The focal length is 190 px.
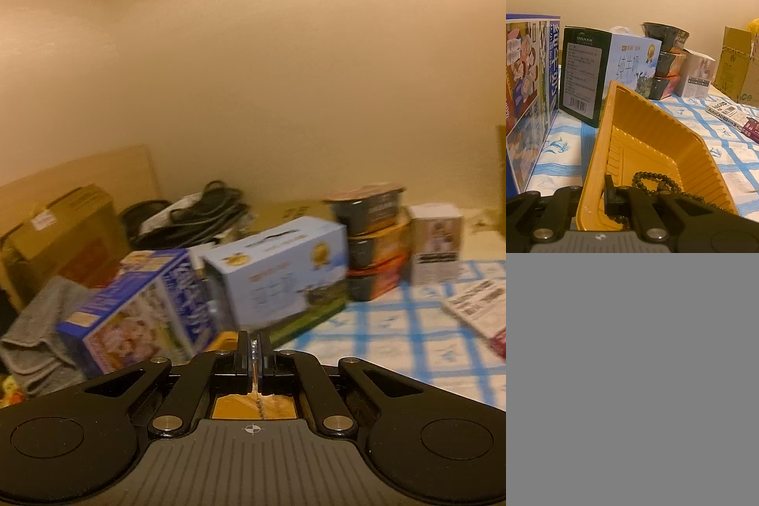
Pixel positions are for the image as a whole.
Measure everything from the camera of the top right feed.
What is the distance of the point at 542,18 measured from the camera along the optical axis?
0.221 m

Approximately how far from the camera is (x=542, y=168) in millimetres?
270

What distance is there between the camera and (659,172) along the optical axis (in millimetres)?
300

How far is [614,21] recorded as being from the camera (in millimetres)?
1093

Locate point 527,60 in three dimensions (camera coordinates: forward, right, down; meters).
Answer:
(0.194, -0.121, -0.080)

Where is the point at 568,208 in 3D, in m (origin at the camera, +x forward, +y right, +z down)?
(0.077, -0.027, 0.036)

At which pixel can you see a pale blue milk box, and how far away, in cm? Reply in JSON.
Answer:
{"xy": [605, 70], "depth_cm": 35.0}

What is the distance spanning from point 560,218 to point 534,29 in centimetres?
22.6

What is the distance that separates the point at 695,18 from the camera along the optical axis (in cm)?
117.3

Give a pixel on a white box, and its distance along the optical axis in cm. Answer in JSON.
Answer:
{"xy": [695, 76], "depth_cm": 71.6}

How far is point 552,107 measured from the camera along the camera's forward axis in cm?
37.3

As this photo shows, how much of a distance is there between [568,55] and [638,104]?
192 mm

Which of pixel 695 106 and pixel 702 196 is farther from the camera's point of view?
pixel 695 106

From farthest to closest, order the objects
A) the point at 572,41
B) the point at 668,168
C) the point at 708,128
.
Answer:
the point at 708,128 → the point at 572,41 → the point at 668,168

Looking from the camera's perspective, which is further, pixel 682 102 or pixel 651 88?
pixel 682 102

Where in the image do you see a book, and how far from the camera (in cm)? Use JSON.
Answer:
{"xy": [739, 122], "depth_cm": 60.6}

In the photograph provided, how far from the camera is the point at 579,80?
384mm

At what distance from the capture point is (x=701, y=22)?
1.196 metres

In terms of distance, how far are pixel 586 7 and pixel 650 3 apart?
41.1 centimetres

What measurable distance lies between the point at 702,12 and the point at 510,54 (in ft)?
4.638

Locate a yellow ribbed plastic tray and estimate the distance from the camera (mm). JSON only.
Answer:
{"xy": [657, 132], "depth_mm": 342}
